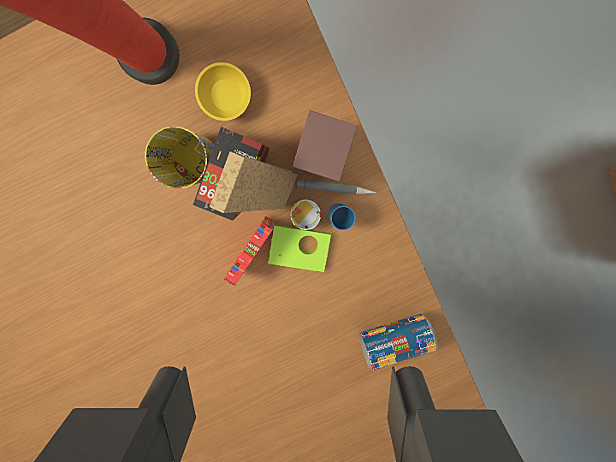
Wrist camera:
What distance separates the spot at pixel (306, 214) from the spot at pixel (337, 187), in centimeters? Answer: 6.8 cm
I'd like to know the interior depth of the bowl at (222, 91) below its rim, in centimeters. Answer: 2.5 cm
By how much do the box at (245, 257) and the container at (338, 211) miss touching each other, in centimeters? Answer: 9.0 cm
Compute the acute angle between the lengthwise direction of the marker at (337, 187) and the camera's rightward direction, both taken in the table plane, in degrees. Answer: 7 degrees
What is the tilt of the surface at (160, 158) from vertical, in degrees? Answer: 2 degrees
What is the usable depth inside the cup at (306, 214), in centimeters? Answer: 2.8 cm
